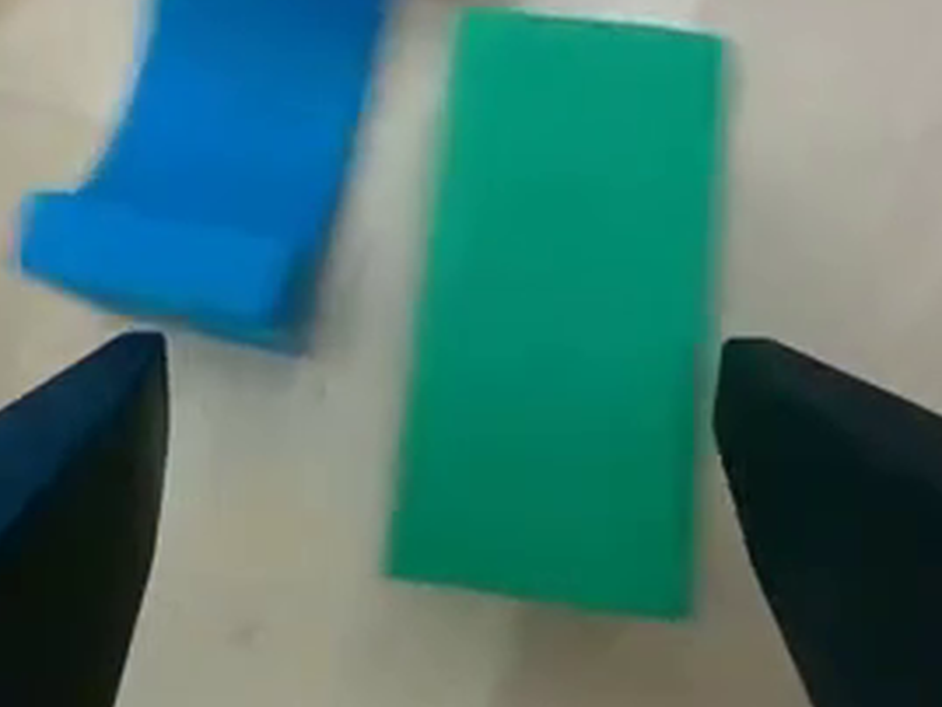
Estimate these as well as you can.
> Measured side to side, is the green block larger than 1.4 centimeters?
yes
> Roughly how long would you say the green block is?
5.4 centimeters
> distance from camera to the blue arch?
11.2 centimeters
